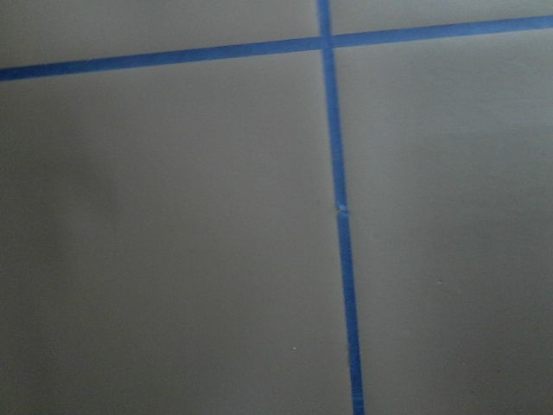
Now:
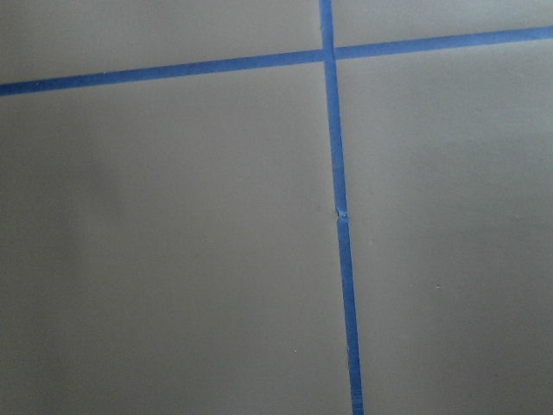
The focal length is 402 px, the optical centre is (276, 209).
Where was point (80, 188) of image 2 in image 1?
[65, 182]
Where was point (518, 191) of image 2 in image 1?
[519, 183]
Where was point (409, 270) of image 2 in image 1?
[410, 265]
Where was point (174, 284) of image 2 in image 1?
[167, 284]
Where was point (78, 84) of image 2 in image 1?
[61, 72]
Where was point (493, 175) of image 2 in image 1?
[495, 167]
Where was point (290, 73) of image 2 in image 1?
[287, 61]
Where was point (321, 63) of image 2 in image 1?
[319, 51]
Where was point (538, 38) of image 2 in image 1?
[540, 27]
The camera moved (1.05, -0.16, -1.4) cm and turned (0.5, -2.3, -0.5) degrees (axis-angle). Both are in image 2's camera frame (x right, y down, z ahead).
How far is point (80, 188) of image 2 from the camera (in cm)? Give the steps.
Match in image 1: (65, 182)
Lens distortion: small
Corrected for the turn = (65, 182) rotated by (-0.5, 2.3, 0.5) degrees = (86, 184)
Parallax in x = 86 - 80 = 6 px, too small to triangulate
Depth ≈ 34.4 cm
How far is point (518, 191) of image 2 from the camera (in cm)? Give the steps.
Match in image 1: (519, 183)
Lens distortion: small
Corrected for the turn = (519, 183) rotated by (-0.5, 2.3, 0.5) degrees = (542, 188)
Parallax in x = 542 - 518 = 24 px
Pixels from centre = 542 - 276 = 266 px
Depth = (focal length × move right - pixels from centre × move ahead) / parallax = (402 × 1.05 - 266 × (-1.4)) / 24 = (422.1 - (-372.4)) / 24 = 794.5 / 24 = 33.1 cm
